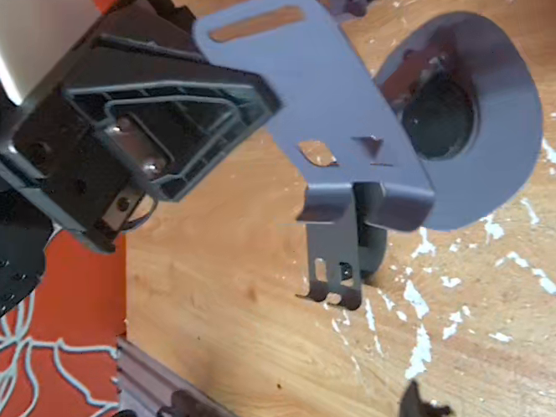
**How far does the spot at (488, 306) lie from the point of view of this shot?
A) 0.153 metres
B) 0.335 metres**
B

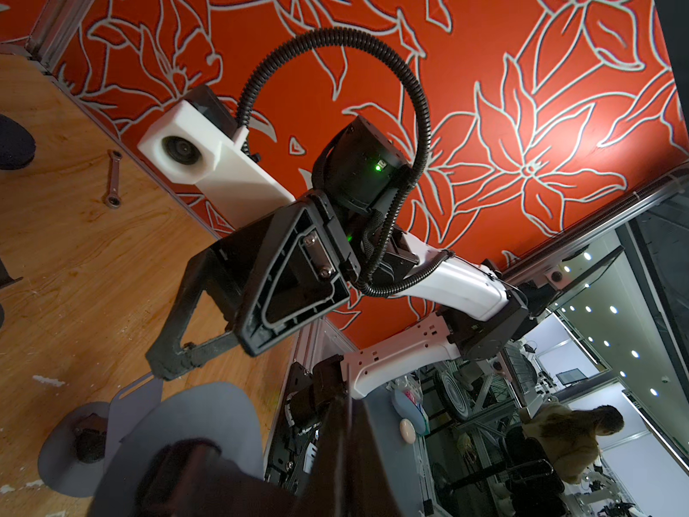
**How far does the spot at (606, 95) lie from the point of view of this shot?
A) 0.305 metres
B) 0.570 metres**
B

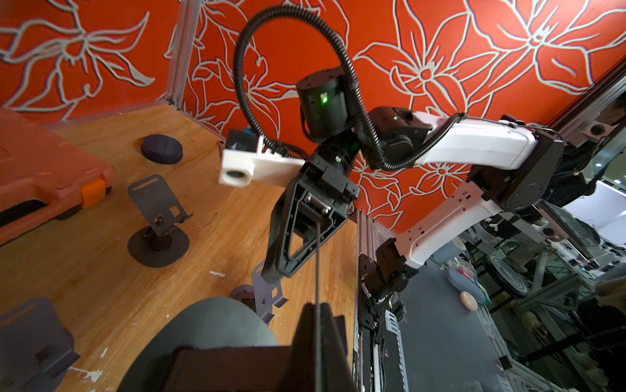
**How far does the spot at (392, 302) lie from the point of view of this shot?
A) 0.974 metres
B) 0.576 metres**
B

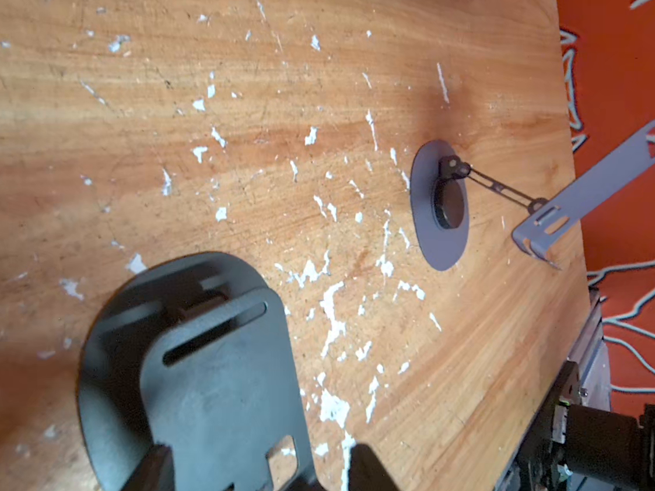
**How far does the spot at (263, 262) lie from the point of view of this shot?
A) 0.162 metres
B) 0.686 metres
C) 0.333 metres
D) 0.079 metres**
A

